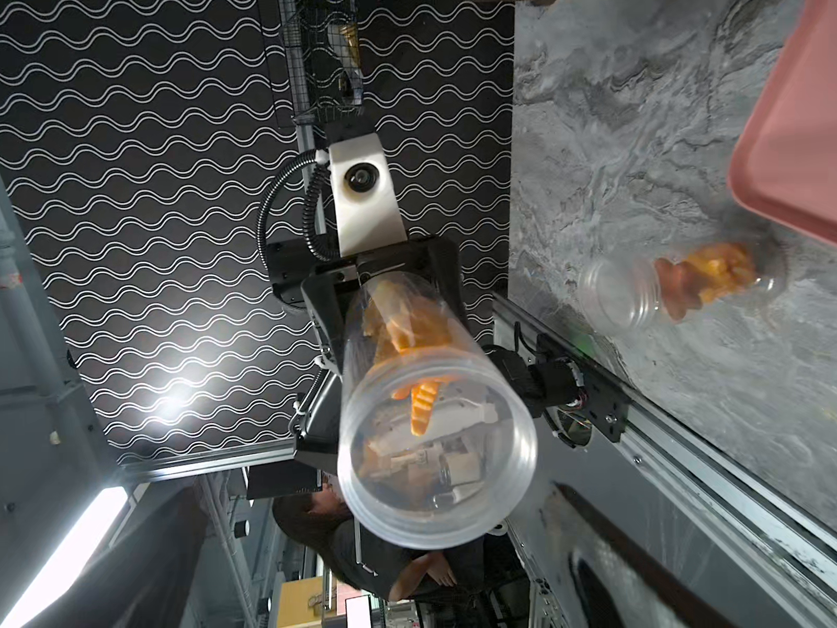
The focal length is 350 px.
For the next grasp on the jar seen at (638, 291), shift left or shift right? Answer in a sentence.
Answer:
It's right for the jar seen at (638, 291).
Tell me the distance from the camera to the jar seen at (638, 291). Measure in centimetres. Roughly is fine. Tell me briefly.
Answer:
Approximately 27 cm.
